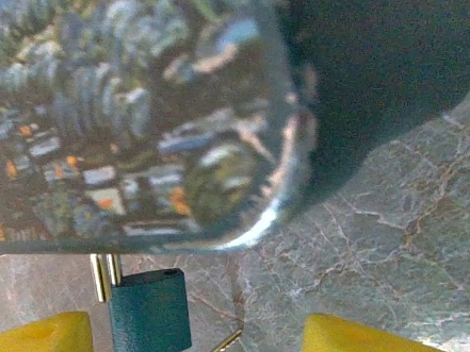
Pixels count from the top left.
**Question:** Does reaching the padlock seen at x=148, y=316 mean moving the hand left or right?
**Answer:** Left, as far as I can tell.

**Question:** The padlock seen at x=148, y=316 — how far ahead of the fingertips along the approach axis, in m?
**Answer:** I'd say 0.023 m.

